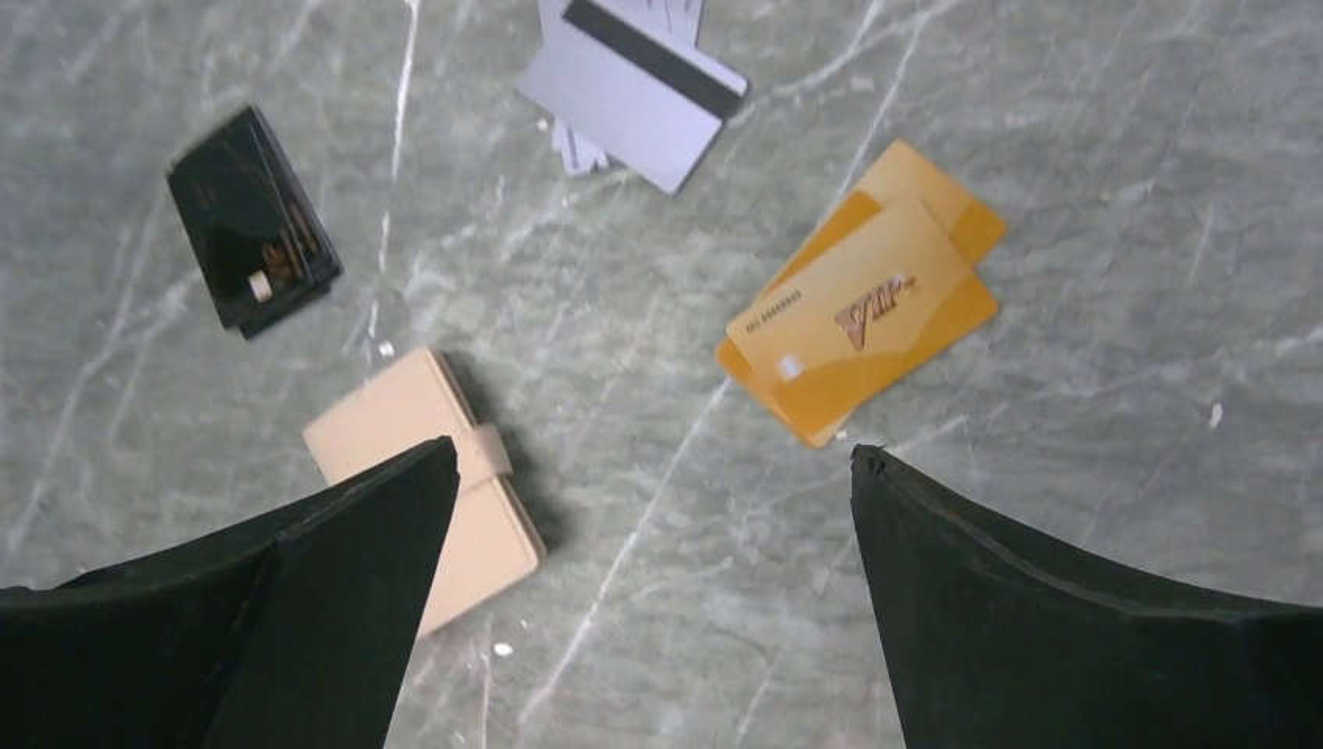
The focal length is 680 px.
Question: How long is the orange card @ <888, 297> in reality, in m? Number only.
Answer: 0.090

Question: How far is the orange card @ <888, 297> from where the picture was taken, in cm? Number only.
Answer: 25.7

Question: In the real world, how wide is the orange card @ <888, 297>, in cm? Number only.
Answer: 5.5

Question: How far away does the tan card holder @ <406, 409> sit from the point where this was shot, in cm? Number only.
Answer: 28.3

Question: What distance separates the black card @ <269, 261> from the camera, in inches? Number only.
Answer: 12.4

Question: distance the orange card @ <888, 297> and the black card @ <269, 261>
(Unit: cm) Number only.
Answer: 27.8

